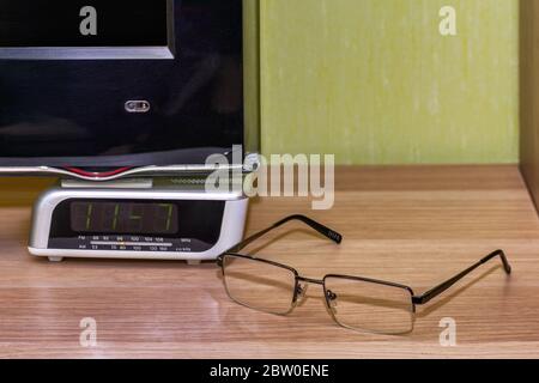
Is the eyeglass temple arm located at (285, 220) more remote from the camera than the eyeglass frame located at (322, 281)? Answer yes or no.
Yes.
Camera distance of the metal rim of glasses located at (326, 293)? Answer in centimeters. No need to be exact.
100cm.
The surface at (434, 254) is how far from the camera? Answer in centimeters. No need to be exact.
112cm.
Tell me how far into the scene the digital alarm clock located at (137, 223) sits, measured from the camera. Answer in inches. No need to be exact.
43in.
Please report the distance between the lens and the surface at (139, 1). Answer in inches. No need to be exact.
42in.
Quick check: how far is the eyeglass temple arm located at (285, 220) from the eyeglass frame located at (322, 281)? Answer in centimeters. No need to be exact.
18cm.
